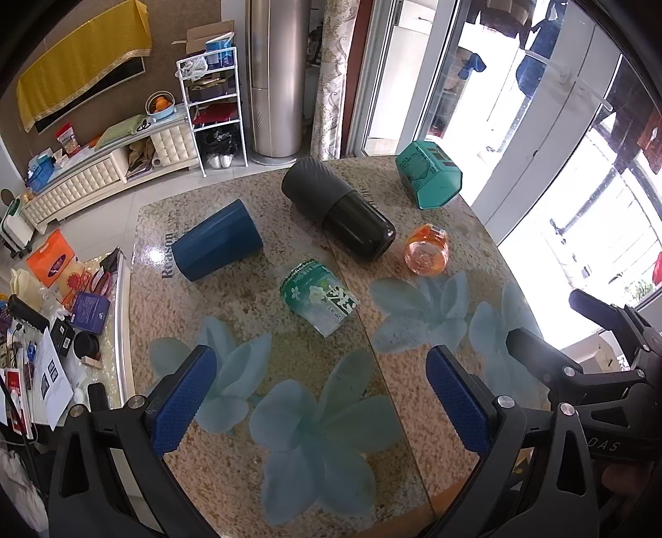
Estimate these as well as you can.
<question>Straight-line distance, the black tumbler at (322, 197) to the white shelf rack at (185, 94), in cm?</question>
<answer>133 cm.</answer>
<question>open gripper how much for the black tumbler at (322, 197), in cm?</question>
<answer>7 cm.</answer>
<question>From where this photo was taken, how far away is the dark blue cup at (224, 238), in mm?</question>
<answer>300 mm.</answer>
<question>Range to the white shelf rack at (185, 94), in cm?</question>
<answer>97 cm.</answer>
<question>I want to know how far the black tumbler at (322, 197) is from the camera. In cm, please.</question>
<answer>34 cm.</answer>
